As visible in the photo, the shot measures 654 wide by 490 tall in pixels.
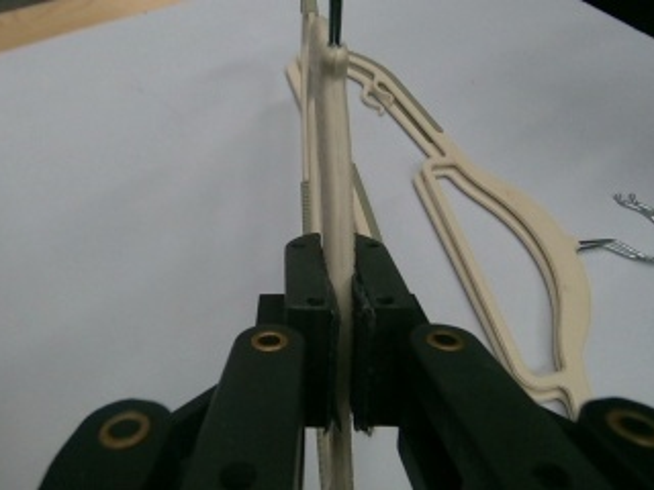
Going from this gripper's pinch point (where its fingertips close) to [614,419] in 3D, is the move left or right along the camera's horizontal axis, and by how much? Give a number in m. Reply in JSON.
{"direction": "right", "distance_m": 0.036}

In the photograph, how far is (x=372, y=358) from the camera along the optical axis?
76mm

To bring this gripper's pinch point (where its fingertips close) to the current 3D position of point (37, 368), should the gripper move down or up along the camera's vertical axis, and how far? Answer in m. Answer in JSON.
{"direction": "down", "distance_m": 0.050}

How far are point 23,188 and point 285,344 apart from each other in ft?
0.838

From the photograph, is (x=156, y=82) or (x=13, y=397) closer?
(x=13, y=397)

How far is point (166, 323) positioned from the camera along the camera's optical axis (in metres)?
0.216

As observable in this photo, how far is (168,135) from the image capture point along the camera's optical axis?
28.9 centimetres

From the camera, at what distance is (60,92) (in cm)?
29.8

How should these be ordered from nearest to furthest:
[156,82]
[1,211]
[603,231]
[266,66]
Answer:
[1,211], [603,231], [156,82], [266,66]

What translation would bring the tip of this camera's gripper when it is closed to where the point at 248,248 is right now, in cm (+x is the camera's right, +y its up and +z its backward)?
(-4.4, 0.6, -13.5)

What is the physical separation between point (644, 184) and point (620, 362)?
0.148 m

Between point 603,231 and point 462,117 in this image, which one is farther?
point 462,117

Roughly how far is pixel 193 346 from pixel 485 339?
0.491 feet

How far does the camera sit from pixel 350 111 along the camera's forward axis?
33.0 cm

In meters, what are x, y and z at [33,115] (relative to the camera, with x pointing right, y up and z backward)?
(-0.199, 0.088, -0.283)

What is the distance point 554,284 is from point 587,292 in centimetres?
1.7

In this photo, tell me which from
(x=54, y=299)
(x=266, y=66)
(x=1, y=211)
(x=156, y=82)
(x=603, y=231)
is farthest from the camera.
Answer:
(x=266, y=66)

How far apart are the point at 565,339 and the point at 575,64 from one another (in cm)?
27.7

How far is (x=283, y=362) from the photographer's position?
0.211 ft

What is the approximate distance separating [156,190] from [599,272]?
26.9 cm

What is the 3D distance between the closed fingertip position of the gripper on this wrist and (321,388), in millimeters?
40

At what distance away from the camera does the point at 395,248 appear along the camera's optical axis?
264 millimetres

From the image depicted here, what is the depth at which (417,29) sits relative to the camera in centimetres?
40.4

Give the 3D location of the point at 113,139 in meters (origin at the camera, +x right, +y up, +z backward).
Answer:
(-0.141, 0.070, -0.281)

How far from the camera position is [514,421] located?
0.054m

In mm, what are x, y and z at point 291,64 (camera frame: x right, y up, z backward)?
(-29, 142, -347)

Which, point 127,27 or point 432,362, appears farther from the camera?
point 127,27
